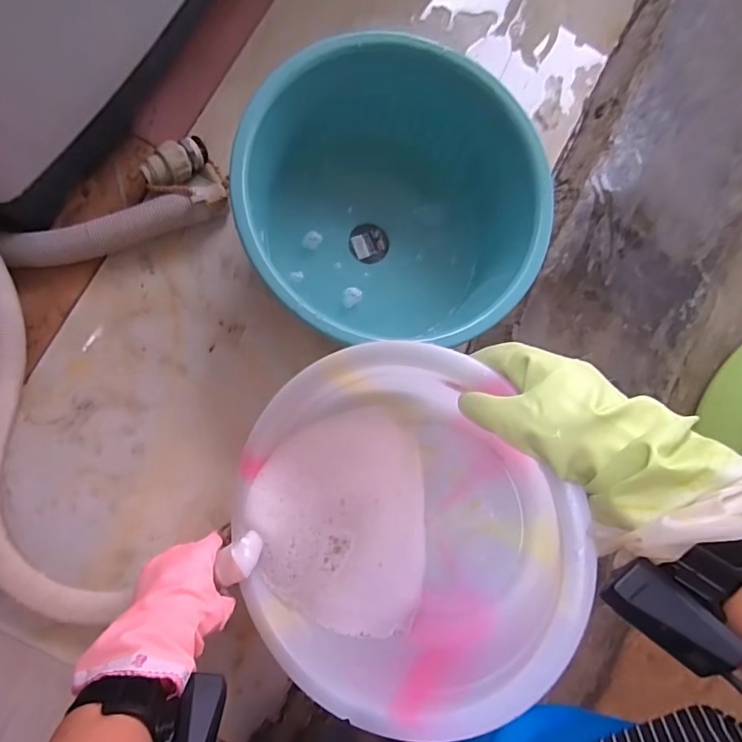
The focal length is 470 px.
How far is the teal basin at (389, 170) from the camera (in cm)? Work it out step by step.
Endpoints: (230, 188), (553, 188)
Physical span ≈ 37.9 cm
Span in pixels = 553 - 230 = 323 px
Depth = focal length * physical span / span in pixels = 470 * 37.9 / 323 = 55.1 cm
